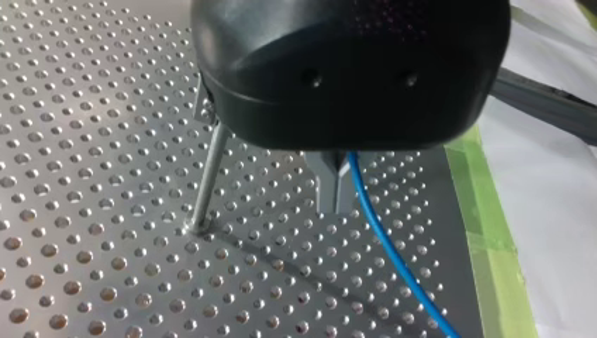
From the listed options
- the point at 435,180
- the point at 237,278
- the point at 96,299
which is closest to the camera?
the point at 96,299

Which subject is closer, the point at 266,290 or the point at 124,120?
the point at 266,290

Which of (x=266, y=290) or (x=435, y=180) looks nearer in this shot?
(x=266, y=290)

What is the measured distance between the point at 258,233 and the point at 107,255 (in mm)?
100

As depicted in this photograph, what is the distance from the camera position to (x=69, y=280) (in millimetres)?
251

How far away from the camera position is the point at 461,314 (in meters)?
0.326

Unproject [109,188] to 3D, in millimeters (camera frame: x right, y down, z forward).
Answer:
(-132, 4, 293)

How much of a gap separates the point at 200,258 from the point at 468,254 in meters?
0.223

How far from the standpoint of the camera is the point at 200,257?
285 millimetres

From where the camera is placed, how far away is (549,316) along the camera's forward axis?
0.354 meters

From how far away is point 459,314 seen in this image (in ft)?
1.069

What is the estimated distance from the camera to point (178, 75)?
0.377 metres

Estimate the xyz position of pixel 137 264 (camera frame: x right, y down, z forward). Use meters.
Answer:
(-0.104, 0.051, 0.269)

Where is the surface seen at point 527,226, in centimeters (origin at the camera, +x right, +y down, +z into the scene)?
(21.4, 4.2, 41.0)

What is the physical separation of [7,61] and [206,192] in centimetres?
20.2

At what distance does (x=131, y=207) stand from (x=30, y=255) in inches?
2.52

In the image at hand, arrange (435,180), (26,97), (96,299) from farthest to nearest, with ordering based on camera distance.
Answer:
(435,180), (26,97), (96,299)

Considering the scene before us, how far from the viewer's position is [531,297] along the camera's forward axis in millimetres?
359

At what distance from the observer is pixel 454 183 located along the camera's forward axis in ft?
1.352

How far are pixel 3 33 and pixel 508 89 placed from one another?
55.4 centimetres

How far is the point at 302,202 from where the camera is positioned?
1.114 feet

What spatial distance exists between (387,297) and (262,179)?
131mm

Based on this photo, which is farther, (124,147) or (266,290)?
(124,147)
